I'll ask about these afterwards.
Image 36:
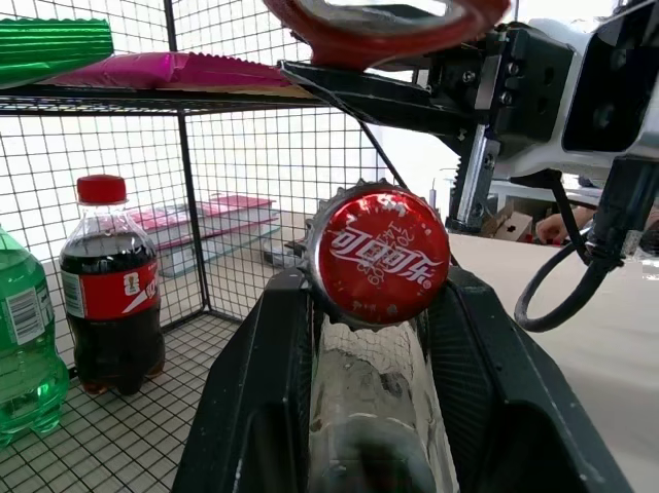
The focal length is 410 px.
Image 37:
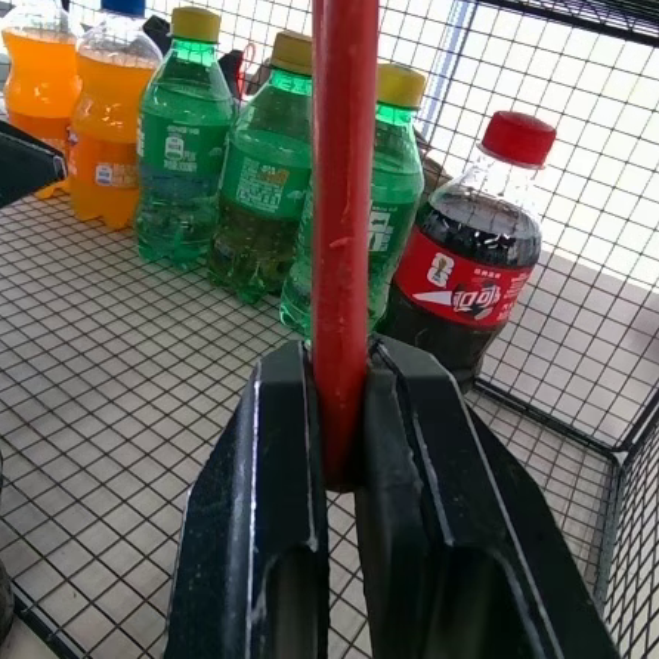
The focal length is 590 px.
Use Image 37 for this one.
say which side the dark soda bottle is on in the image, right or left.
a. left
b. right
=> b
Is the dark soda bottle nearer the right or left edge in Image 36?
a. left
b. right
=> a
